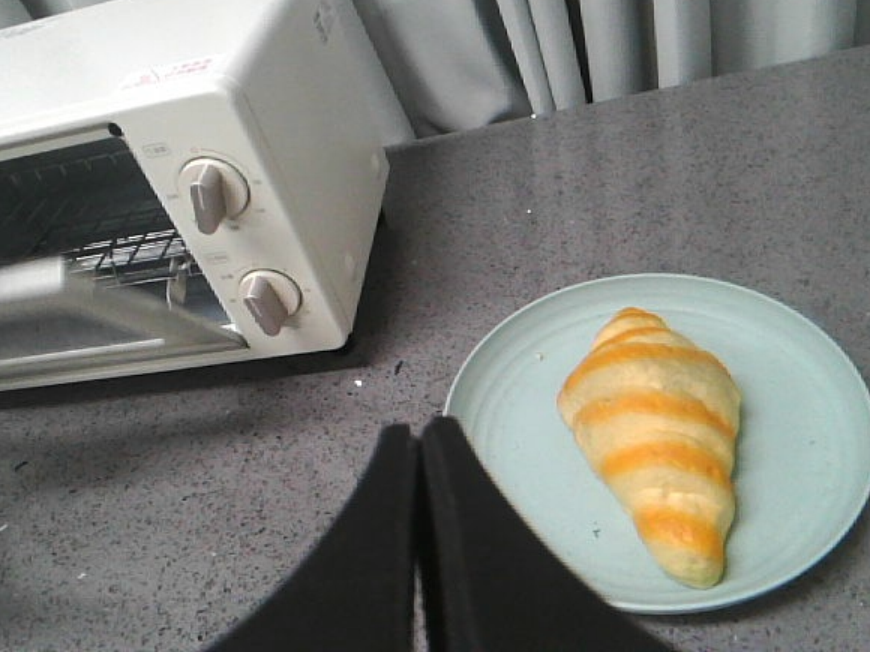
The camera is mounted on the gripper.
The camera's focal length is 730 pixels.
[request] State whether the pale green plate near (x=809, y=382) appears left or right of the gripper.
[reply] right
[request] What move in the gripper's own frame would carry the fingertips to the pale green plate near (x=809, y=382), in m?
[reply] right by 0.194 / down by 0.108 / forward by 0.225
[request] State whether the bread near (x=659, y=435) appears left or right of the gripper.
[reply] right
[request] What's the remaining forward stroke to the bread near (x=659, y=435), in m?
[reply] 0.184
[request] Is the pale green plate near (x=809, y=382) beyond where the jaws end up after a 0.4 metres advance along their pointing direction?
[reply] Nope.
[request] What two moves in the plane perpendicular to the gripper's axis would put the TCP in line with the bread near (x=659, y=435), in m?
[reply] right by 0.107 / down by 0.112
